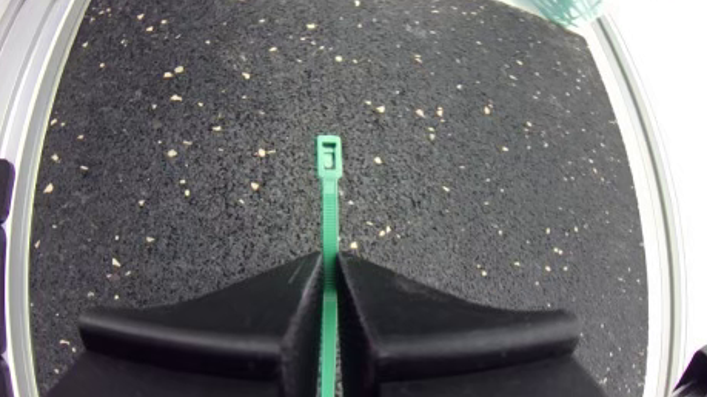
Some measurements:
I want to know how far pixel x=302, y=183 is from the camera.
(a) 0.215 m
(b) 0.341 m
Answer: a
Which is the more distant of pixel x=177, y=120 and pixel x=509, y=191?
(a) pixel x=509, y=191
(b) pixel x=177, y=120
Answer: a
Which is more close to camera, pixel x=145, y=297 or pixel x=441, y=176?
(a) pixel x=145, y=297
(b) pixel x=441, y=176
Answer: a
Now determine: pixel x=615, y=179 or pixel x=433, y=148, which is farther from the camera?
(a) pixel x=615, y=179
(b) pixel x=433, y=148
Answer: a
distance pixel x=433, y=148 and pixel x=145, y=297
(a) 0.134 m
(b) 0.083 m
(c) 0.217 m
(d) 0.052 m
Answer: c
